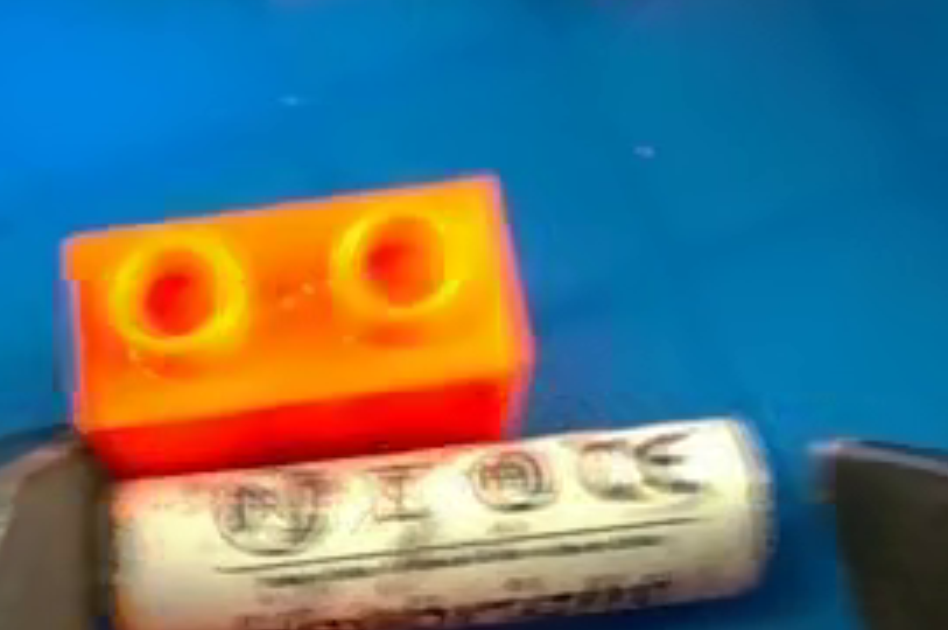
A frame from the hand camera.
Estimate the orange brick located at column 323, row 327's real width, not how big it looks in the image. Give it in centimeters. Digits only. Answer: 1.9
